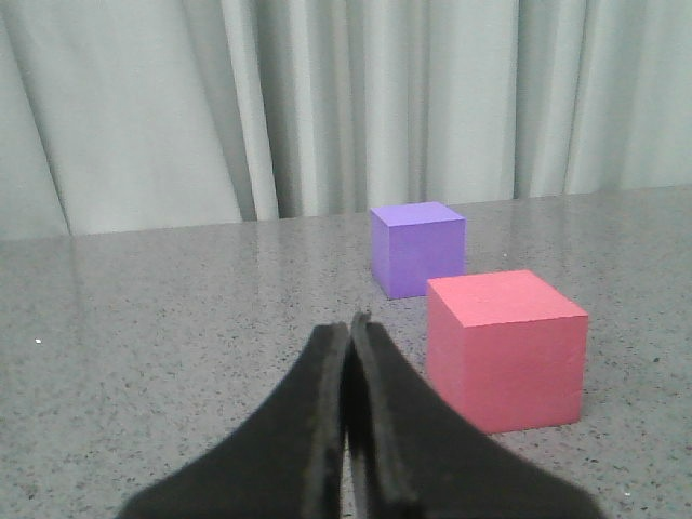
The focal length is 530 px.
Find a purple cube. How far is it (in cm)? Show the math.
Location: (418, 238)
Edges: (371, 251), (464, 248)
Size in pixels = sqrt((464 - 371)**2 + (251 - 248)**2) = 93 px
Actual size ~ 7.6 cm
Distance = focal length * actual size / size in pixels = 530 * 7.6 / 93 = 43.3 cm
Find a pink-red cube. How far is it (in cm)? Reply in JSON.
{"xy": [505, 335], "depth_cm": 24.2}
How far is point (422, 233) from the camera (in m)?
0.397
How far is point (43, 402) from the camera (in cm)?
29.8
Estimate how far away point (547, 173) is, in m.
0.690
